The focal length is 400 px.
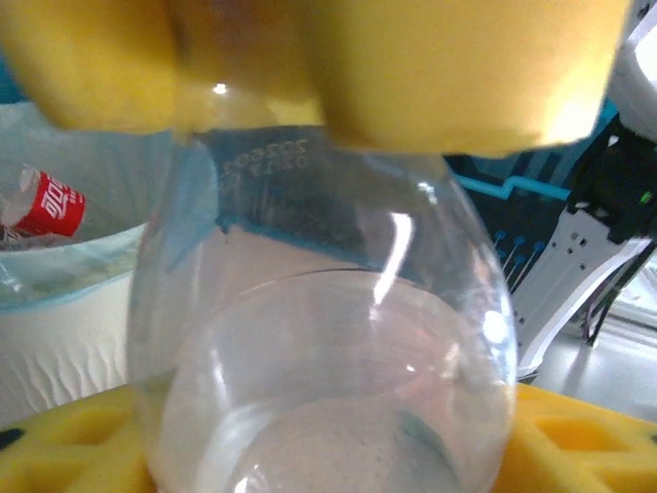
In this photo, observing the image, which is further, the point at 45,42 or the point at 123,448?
the point at 123,448

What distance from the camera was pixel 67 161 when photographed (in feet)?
1.453

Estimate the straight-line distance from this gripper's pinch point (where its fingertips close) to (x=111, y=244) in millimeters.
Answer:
246

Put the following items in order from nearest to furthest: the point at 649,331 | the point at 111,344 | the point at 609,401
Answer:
the point at 111,344
the point at 609,401
the point at 649,331

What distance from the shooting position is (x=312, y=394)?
0.062 m

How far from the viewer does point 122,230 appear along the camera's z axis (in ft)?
1.565

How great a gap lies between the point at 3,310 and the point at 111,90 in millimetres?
301

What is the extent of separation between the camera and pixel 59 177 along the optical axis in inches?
17.57

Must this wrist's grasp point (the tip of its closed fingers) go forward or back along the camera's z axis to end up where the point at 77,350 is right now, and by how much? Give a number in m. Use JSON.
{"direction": "forward", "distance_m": 0.225}

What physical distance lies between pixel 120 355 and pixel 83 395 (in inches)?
2.02

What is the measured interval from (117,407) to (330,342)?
0.136 ft

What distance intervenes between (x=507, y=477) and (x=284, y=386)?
0.040 meters

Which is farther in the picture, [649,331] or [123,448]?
[649,331]

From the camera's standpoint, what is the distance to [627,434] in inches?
2.45

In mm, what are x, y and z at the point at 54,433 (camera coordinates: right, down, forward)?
(-44, 30, 63)

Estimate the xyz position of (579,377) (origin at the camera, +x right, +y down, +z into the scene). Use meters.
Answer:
(0.388, 0.203, 0.611)

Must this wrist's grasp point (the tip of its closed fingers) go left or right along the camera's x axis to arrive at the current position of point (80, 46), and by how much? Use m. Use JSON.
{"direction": "left", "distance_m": 0.025}

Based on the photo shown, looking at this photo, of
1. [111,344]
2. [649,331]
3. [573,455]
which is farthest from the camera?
[649,331]

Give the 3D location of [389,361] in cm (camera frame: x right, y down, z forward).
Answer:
(1.0, 1.8, 6.3)

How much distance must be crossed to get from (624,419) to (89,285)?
0.305m

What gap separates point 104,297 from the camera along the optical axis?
296 mm

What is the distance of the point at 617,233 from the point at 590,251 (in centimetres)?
2.7

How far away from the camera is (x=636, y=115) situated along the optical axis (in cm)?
28.6

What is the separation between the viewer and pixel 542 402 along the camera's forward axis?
0.073 m

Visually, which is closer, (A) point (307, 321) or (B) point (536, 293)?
(A) point (307, 321)

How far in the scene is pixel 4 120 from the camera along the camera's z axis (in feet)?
1.315

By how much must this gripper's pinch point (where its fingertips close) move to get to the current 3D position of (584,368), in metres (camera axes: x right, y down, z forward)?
(0.401, 0.158, 0.528)
